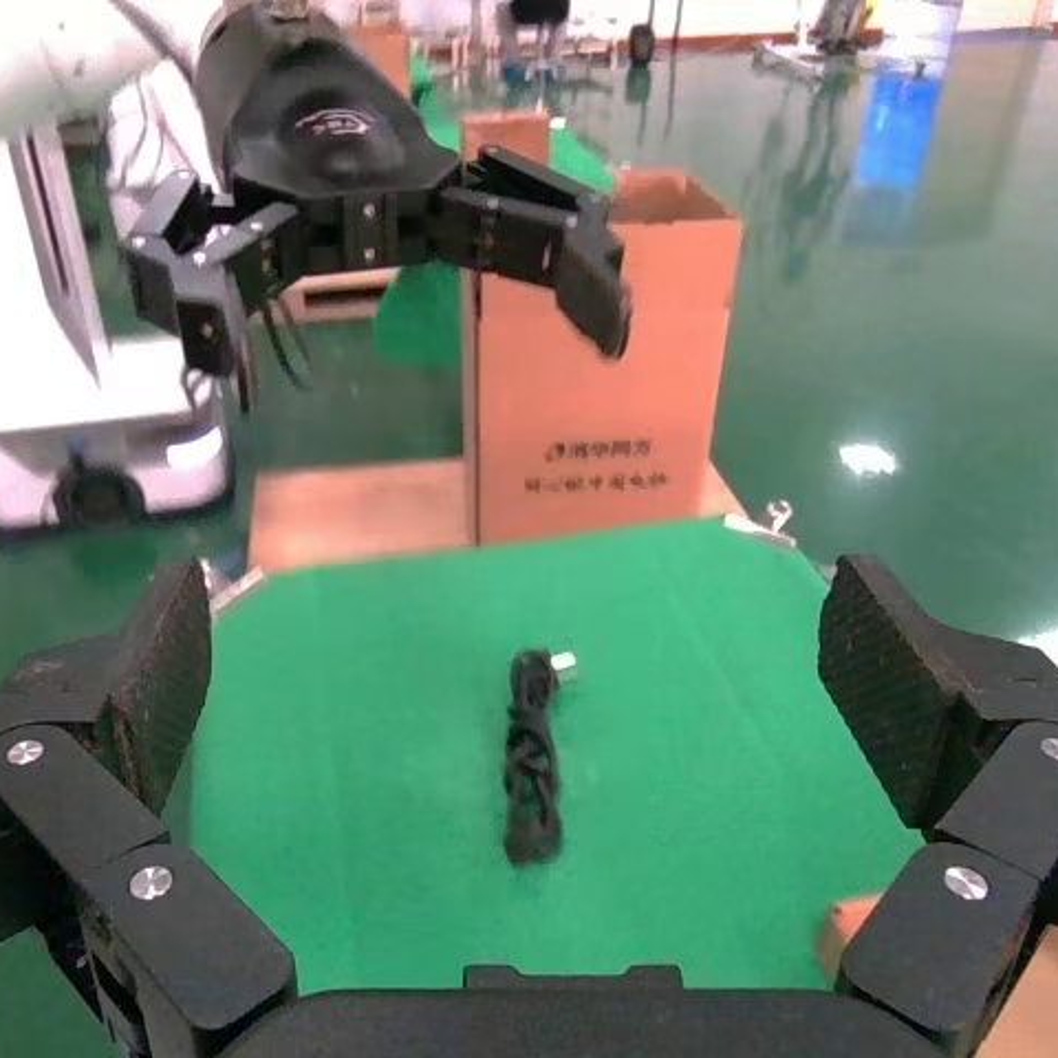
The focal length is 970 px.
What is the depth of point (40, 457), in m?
2.15
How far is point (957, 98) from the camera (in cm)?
490.9
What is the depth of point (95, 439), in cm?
216.3
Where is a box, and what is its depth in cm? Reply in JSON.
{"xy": [587, 424], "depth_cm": 162.5}
